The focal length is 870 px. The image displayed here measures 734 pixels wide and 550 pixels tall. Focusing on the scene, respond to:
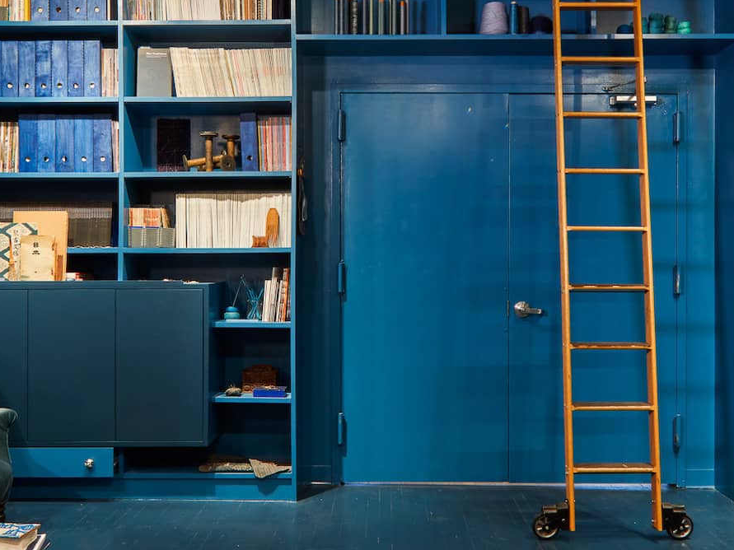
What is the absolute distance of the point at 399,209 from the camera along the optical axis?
192 inches

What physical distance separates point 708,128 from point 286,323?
2549 millimetres

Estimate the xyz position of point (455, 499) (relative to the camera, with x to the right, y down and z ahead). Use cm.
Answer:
(47, 118, 459)

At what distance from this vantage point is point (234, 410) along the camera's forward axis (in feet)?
15.9

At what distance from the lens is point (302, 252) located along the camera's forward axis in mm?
4842

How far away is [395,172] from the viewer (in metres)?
4.86

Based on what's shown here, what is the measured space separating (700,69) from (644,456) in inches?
85.2

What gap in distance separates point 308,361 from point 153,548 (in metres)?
1.43

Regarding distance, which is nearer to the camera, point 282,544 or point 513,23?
point 282,544

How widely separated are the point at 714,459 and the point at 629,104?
2.02 m

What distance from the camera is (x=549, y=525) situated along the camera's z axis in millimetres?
3877

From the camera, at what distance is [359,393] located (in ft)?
16.0

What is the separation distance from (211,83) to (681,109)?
2.56 metres

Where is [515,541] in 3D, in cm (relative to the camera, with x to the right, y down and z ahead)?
(66, 118, 387)

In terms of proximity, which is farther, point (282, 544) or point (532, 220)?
point (532, 220)

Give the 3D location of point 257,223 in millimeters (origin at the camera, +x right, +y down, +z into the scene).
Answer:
(-579, -272, 4622)

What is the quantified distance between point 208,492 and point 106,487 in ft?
1.74

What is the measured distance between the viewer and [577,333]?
485 cm

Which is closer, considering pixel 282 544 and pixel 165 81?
pixel 282 544

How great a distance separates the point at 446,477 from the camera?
15.9 feet

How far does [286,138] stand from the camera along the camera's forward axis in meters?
4.65
